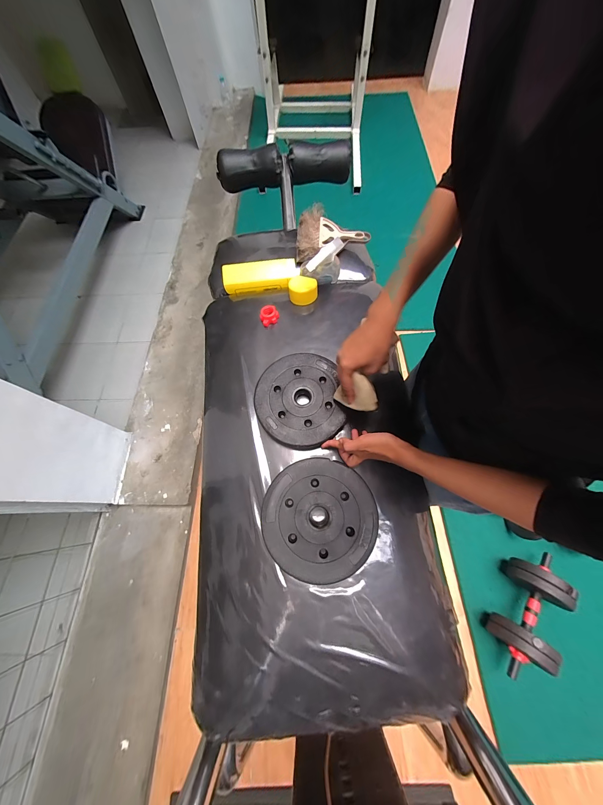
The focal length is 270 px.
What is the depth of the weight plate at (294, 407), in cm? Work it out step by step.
Edges: (300, 353), (300, 450)
Real size ≈ 18.5 cm
Apparent size = 450 − 353 = 97 px
Depth = focal length × real size / apparent size = 270 × 18.5 / 97 = 51.5 cm
